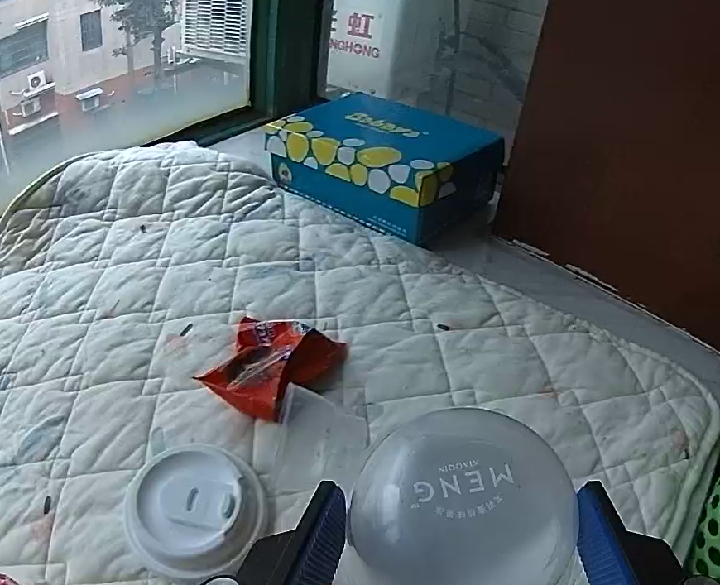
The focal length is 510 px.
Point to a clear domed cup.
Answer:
(458,572)

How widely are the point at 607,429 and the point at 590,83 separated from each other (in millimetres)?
293

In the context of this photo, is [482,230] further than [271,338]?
Yes

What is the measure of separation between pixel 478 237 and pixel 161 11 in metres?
0.538

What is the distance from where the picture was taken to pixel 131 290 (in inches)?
17.53

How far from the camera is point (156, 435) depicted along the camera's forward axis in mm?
326

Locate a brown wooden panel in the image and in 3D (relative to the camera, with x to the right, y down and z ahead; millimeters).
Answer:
(707, 50), at (256, -205, 300)

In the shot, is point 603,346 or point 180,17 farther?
point 180,17

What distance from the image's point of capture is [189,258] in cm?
48.5

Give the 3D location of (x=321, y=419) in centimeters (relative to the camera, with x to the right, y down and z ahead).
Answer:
(-2.7, 8.5, 33.9)

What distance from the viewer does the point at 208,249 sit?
0.493 metres

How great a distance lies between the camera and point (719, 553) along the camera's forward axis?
23.5cm

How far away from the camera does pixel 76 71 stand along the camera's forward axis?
0.548m

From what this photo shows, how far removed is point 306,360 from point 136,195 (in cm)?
34.0

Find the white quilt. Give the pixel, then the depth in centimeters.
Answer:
[45,315], 42.3 centimeters

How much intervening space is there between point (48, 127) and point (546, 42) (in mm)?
591

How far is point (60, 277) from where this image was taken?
0.463 meters

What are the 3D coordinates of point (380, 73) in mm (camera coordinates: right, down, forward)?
(25, -444, 965)

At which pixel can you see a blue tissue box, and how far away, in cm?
[384,166], 47.0 cm

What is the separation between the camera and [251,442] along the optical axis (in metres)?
0.324

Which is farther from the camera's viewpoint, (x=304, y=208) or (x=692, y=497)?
(x=304, y=208)
